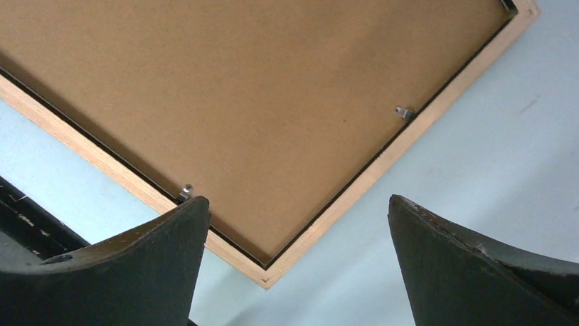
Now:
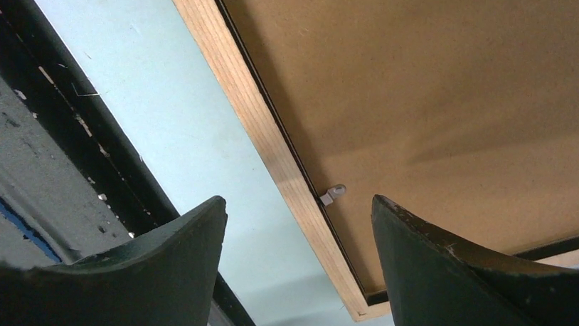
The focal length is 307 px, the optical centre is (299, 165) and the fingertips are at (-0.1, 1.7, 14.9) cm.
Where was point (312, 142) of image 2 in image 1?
[151, 164]
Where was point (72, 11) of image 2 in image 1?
out of view
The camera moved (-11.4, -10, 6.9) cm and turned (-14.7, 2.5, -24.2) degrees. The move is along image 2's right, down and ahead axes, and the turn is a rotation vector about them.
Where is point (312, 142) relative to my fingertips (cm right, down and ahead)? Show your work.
In image 1: (151, 164)
Lens distortion: small
Corrected for the turn = (151, 164) rotated by (14.7, -2.5, 24.2) degrees = (157, 15)
Shift in x = 157 - 312 = -155 px
Pixels from centre = 157 - 299 = -142 px
Depth = (focal length × move right - pixels from centre × move ahead) / shift = (307 × (-11.4) - (-142) × 6.9) / (-155) = (-3499.8 - (-979.8)) / (-155) = -2520 / (-155) = 16.3 cm
Right of the camera = (x - centre x) × depth / focal length = (312 - 299) × 16.3 / 307 = 0.7 cm
Down from the camera = (y - centre y) × depth / focal length = (142 - 165) × 16.3 / 307 = -1.2 cm
Offset = (right, down, depth) - fingertips = (0.7, -1.2, 16.3) - (-0.1, 1.7, 14.9) = (0.8, -2.9, 1.4) cm
Would closing now pinch that exact spot? no
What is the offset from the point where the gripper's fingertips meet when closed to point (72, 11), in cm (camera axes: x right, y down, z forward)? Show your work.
In image 1: out of view, so can't triangulate
Depth by eye ≈ 13.3 cm
Right of the camera = (x - centre x) × depth / focal length = (72 - 299) × 13.3 / 307 = -9.8 cm
Down from the camera = (y - centre y) × depth / focal length = (11 - 165) × 13.3 / 307 = -6.7 cm
Offset = (right, down, depth) - fingertips = (-9.8, -6.7, 13.3) - (-0.1, 1.7, 14.9) = (-9.7, -8.4, -1.6) cm
Would closing now pinch that exact spot? no
